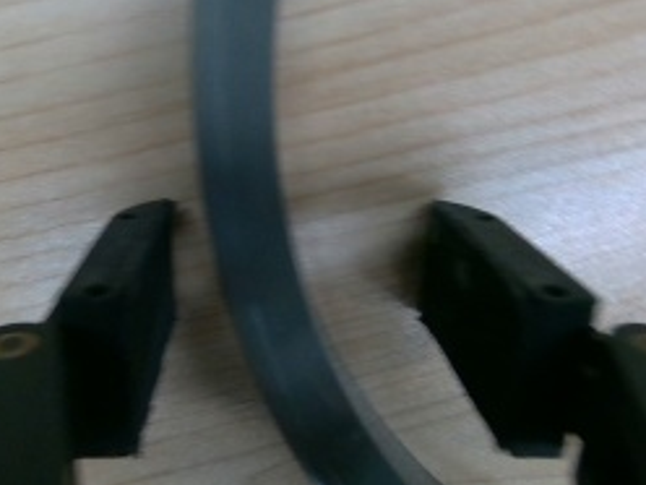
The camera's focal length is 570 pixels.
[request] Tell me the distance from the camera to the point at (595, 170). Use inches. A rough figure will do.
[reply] I'd estimate 4in.
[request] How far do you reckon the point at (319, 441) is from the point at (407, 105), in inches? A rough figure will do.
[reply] Somewhere around 2in.
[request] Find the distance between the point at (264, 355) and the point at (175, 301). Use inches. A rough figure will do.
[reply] My estimate is 1in.
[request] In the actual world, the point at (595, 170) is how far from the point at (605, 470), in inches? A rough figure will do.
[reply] It's about 2in.
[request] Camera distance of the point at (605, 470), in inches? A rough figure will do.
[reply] Looks like 3in.
